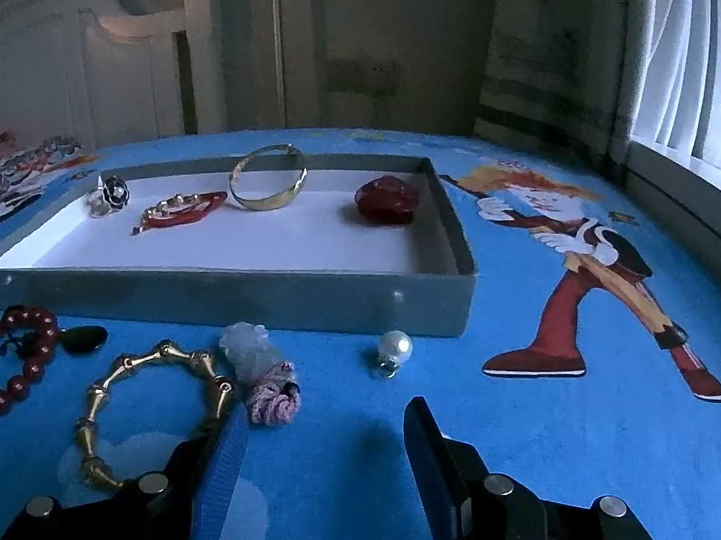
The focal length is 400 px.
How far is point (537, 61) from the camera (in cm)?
51.2
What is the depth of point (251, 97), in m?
0.91
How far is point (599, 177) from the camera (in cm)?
40.9
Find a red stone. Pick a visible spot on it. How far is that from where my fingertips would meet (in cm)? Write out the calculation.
Where the fingertips would meet: pixel (328, 421), depth ~ 12.9 cm
Red stone: pixel (387, 202), depth ~ 24.2 cm
Forward = object depth - fingertip depth = 24.2 - 12.9 = 11.3 cm
Right of the fingertips ~ 3.8 cm
Down from the fingertips ~ -10.6 cm
Distance = sqrt(forward**2 + right**2 + down**2) = sqrt(11.3**2 + 3.8**2 + (-10.6)**2) = 16.0 cm
